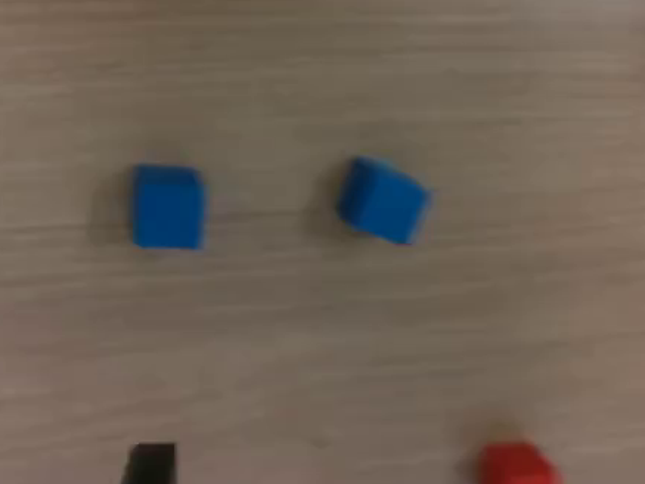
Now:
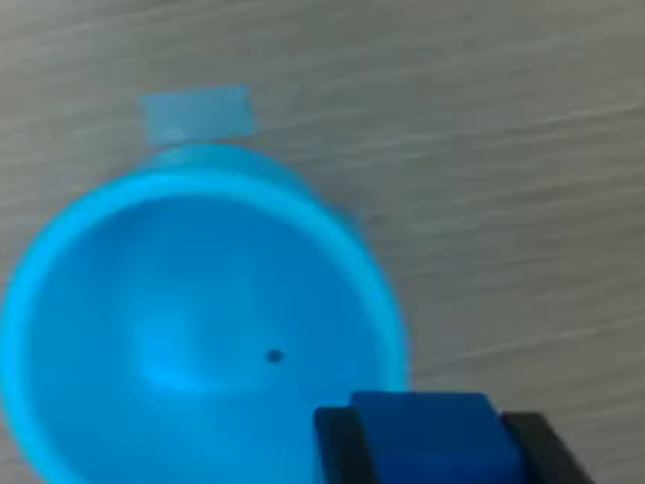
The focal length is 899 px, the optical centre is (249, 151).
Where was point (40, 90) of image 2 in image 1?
out of view
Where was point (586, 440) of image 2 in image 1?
[45, 470]
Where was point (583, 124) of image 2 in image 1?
[56, 230]
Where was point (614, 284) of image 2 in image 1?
[74, 351]
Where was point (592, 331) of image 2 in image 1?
[54, 386]
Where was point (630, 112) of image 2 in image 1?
[92, 224]
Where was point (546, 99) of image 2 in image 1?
[28, 208]
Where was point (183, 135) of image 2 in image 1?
out of view
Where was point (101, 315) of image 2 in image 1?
out of view
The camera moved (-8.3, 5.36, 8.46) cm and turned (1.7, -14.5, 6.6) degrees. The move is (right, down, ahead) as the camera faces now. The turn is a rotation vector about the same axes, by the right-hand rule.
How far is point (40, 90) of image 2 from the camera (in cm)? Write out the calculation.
Match in image 1: out of view, so can't triangulate
Depth by eye: about 28.1 cm
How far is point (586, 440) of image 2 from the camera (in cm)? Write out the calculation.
Match in image 1: (45, 470)
Lens distortion: small
With the camera's turn undone = (45, 470) rotated by (-1.7, 14.5, -6.6) degrees = (313, 502)
Parallax in x = 313 - 586 = -273 px
Pixels from centre = 313 - 249 = 64 px
Depth = (focal length * move right - pixels from centre * move ahead) / parallax = (899 * (-8.3) - 64 * 8.46) / (-273) = (-7461.7 - 541.44) / (-273) = -8003.14 / (-273) = 29.3 cm
